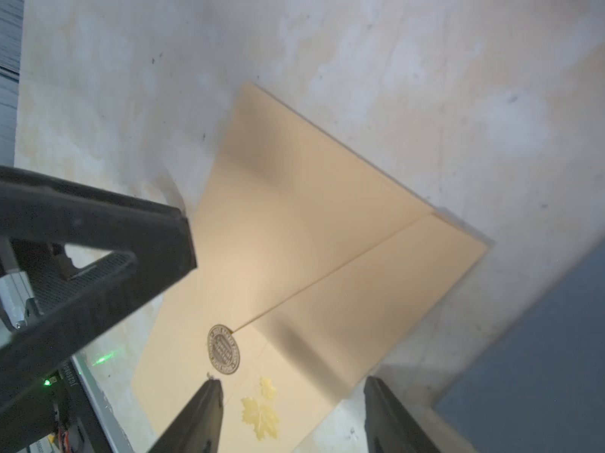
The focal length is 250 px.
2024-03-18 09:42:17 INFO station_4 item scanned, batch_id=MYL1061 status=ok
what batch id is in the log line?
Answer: it's MYL1061
What depth would a depth sensor at the camera report for the round seal @ (x=223, y=350) (cm)?
Answer: roughly 13.1 cm
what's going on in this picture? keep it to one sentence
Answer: a tan envelope with a round seal and a golden leaf design lies on a pale, blotchy surface, with black gripper parts in view at the edges.
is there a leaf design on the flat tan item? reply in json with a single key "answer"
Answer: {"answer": "yes"}
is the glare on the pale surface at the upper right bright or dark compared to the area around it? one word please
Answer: bright
